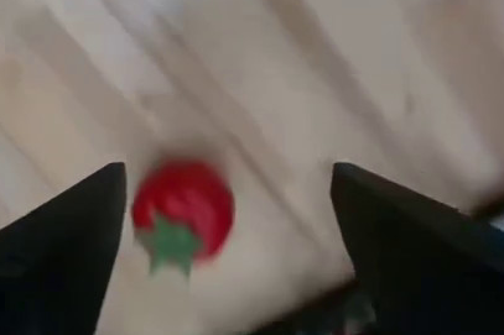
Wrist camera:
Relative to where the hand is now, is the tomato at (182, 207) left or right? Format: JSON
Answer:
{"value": "left"}
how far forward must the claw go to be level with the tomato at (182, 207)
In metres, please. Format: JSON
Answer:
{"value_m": 0.111}
